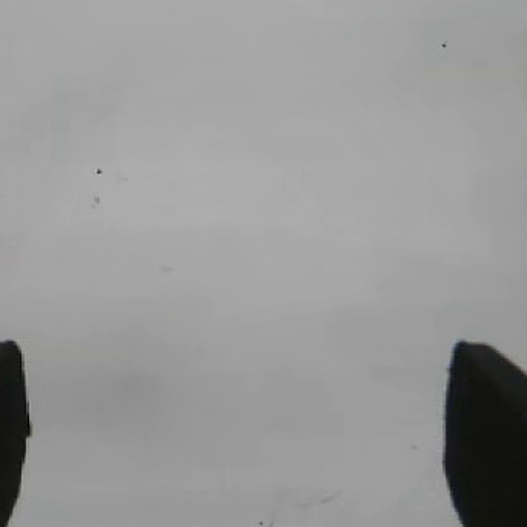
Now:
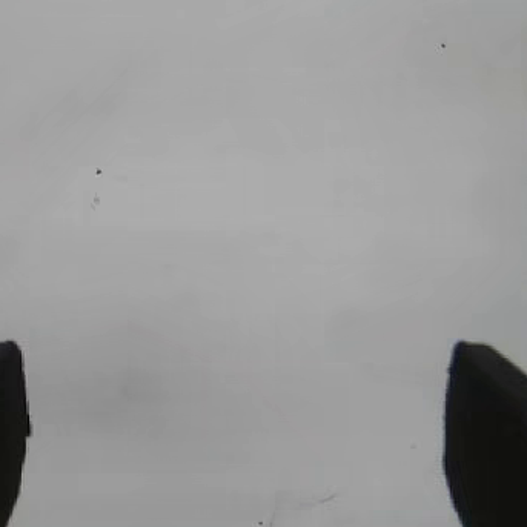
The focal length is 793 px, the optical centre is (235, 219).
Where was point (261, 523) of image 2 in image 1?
[262, 523]
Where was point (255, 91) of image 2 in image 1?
[256, 90]
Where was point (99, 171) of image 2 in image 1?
[99, 171]
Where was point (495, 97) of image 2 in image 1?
[495, 97]
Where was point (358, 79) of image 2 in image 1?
[359, 78]
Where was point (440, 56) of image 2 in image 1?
[440, 55]
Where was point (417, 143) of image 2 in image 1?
[417, 143]
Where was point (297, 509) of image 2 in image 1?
[298, 509]
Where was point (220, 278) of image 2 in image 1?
[220, 278]
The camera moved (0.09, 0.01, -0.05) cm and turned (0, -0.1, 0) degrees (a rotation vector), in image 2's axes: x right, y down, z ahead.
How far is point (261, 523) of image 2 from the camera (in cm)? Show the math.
Match in image 1: (262, 523)
Lens distortion: small
Without the rotation = (262, 523) rotated by (0, 0.1, 0) degrees = (263, 523)
Parallax in x = 263 − 261 = 2 px, too small to triangulate
Depth by eye ≈ 31.8 cm
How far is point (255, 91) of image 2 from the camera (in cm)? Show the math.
Match in image 1: (256, 90)
Lens distortion: small
Without the rotation = (256, 90) rotated by (0, 0.1, 0) degrees = (257, 90)
Parallax in x = 257 − 255 = 2 px, too small to triangulate
Depth by eye ≈ 45.4 cm
